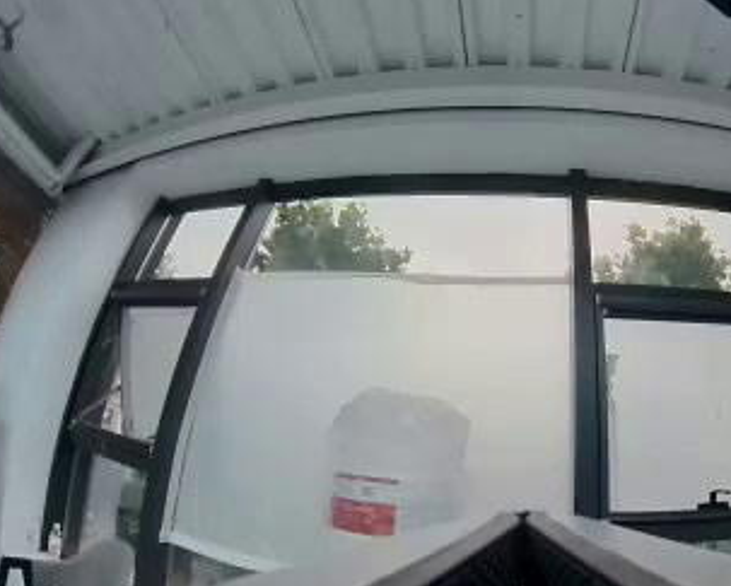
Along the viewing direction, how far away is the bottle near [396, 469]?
It's 57.6 cm away.
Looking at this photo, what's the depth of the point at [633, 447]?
Around 86.5 cm.
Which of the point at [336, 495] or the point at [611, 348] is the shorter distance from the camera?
The point at [336, 495] is closer.
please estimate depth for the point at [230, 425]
154.7 cm from the camera.
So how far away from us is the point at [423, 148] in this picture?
Roughly 169.5 cm from the viewpoint.
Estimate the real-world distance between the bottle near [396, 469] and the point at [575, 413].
It's about 70.9 cm.
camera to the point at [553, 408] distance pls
About 105.9 cm from the camera.
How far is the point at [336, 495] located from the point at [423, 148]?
Roughly 153.4 cm in a straight line.
